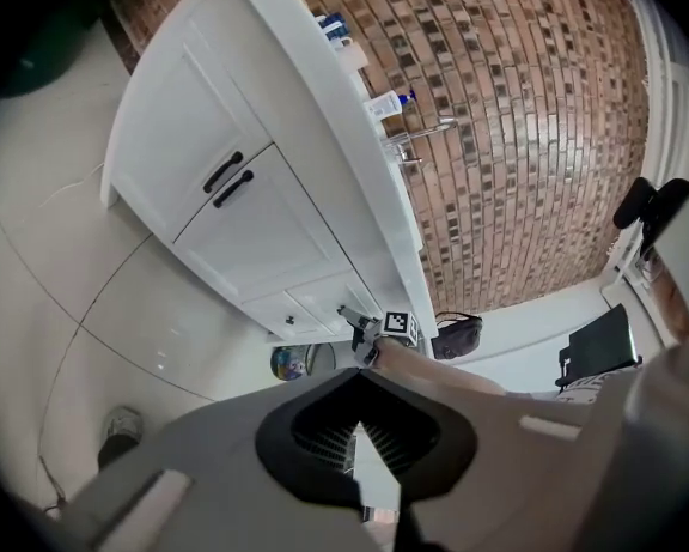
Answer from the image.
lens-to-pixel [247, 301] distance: 63.1 centimetres
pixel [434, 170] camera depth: 70.2 centimetres
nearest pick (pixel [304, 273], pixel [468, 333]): Pixel [304, 273]
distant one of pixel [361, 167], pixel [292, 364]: Pixel [292, 364]
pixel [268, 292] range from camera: 58.1 centimetres
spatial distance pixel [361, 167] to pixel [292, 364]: 97.7 centimetres
